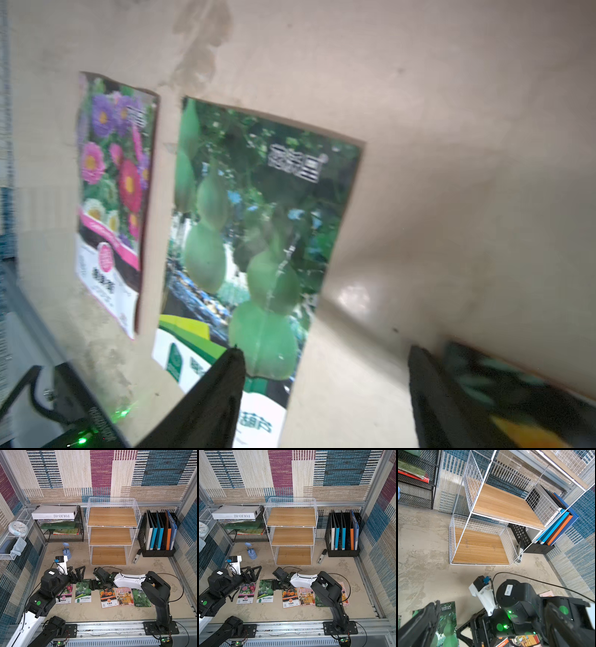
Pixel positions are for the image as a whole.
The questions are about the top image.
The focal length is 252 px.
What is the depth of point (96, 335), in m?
0.242
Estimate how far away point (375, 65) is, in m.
0.095
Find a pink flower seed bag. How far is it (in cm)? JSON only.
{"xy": [115, 194], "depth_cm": 19.5}
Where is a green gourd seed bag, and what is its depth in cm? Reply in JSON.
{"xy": [250, 232], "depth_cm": 13.3}
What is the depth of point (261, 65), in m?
0.119
